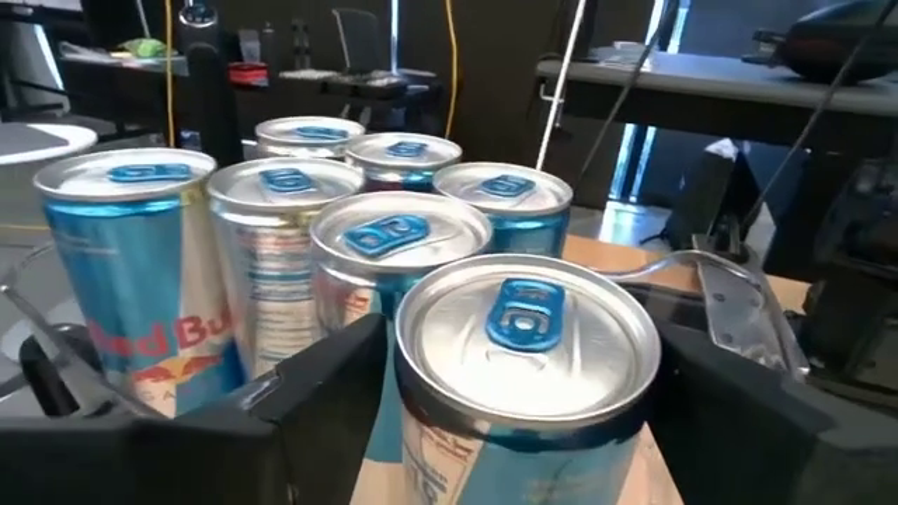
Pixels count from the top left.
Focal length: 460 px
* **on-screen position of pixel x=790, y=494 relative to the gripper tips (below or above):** Below
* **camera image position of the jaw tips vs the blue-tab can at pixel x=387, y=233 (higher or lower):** Lower
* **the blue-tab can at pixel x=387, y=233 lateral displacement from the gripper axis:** Left by 3 cm
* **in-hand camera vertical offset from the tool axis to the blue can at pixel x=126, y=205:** Up by 2 cm
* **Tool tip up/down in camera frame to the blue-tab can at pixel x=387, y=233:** Up
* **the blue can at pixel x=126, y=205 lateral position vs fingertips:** Left by 12 cm
